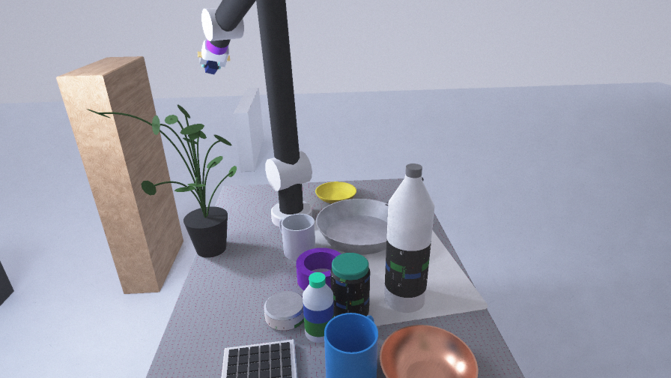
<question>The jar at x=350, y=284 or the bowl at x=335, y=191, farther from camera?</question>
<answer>The bowl is the farther one.</answer>
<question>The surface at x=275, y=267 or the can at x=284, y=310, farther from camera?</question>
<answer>The surface at x=275, y=267 is the farther one.</answer>
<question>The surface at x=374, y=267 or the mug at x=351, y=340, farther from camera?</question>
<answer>The surface at x=374, y=267 is the farther one.</answer>
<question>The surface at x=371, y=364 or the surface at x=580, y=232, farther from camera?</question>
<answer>The surface at x=580, y=232 is the farther one.</answer>
